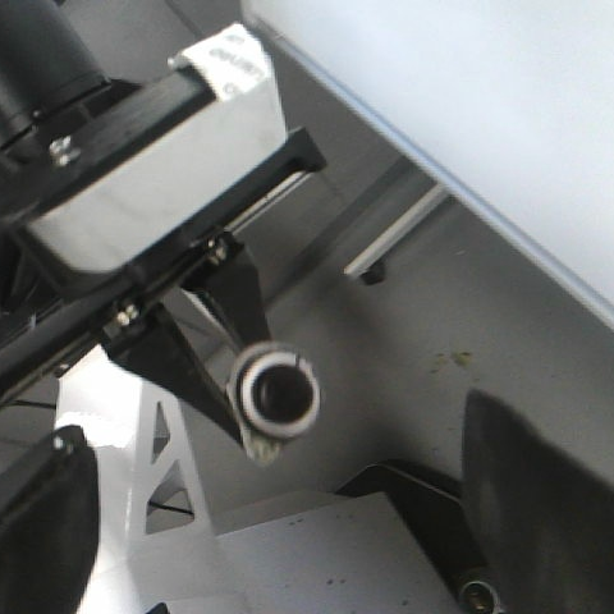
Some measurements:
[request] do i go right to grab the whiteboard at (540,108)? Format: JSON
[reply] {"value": true}
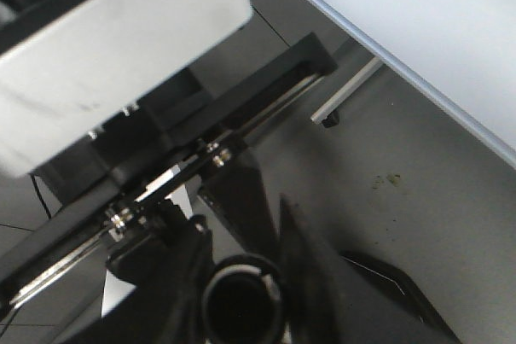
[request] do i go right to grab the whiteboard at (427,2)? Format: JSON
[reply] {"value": true}
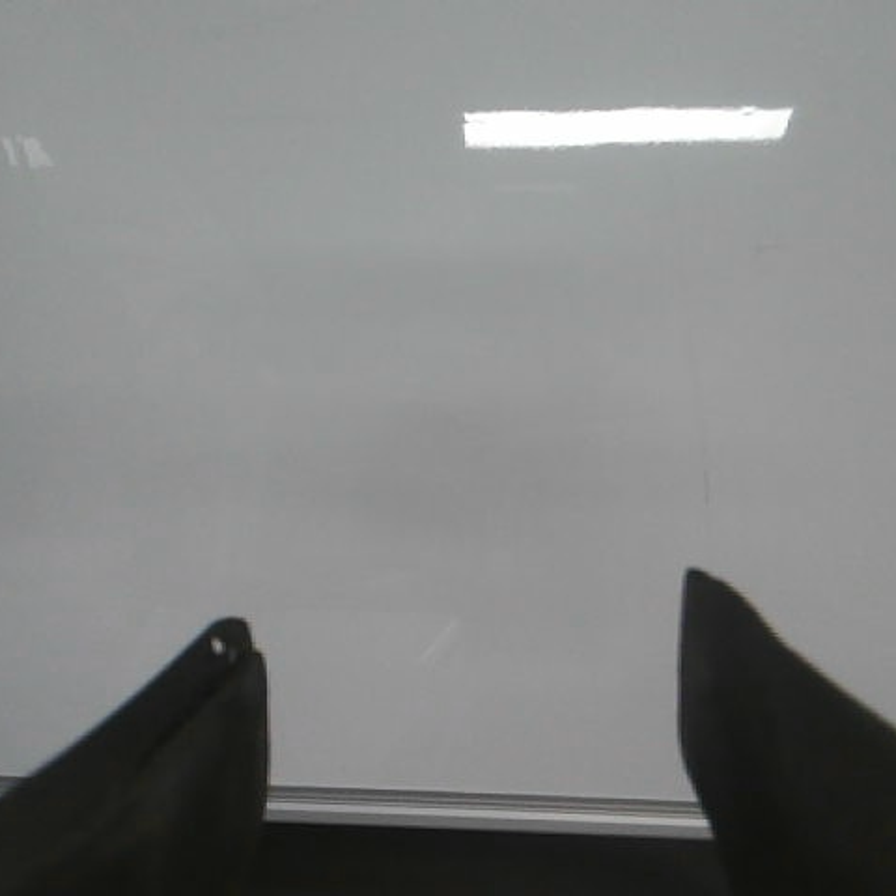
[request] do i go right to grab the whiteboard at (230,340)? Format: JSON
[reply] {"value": false}
